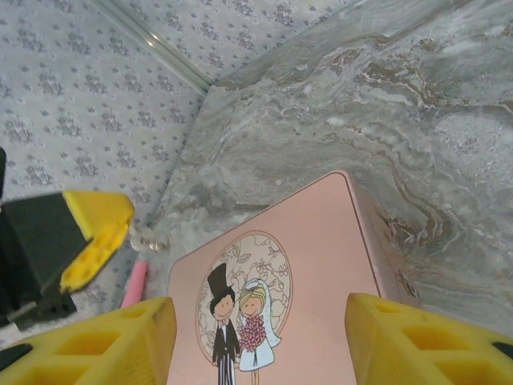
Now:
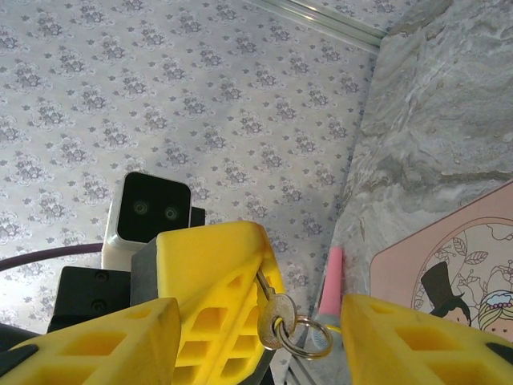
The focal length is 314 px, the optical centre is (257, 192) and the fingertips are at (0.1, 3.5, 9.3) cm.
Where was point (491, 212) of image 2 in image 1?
[256, 227]
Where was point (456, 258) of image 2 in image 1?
[232, 260]
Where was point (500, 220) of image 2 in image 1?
[260, 232]
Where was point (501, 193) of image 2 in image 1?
[263, 215]
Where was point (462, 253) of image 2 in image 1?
[236, 255]
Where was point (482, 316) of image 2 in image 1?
[241, 297]
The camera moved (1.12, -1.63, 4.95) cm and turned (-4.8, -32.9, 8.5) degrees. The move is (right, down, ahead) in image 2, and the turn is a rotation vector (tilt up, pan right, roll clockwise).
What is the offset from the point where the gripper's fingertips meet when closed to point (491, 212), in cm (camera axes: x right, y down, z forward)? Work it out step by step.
In image 1: (256, 227)
Lens distortion: small, but the point shifts too little to triangulate reliably
Depth by eye: about 20.5 cm
Right of the camera: about 15.5 cm
Down from the camera: about 1.3 cm
From the fingertips = (right, down, depth) - fingertips = (15.5, 1.3, 20.5) - (0.1, 3.5, 9.3) = (15.4, -2.2, 11.2) cm
If I closed now, would that point be between the fingertips? no
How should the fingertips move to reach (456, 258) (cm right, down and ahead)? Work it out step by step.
In image 1: (232, 260)
Lens distortion: small
With the camera's turn undone = (232, 260) rotated by (4.8, 32.9, -8.5) degrees = (435, 228)
Parallax in y = 228 - 258 = -30 px
Pixels from centre = 228 - 192 = 36 px
Depth = (focal length * move down - pixels from centre * move ahead) / parallax = (314 * (-1.63) - 36 * 4.95) / (-30) = (-511.82 - 178.2) / (-30) = -690.02 / (-30) = 23.0 cm
Right of the camera: about 14.8 cm
Down from the camera: about 4.9 cm
From the fingertips = (right, down, depth) - fingertips = (14.8, 4.9, 23.0) - (0.1, 3.5, 9.3) = (14.7, 1.4, 13.7) cm
If I closed now, would that point be between the fingertips? no
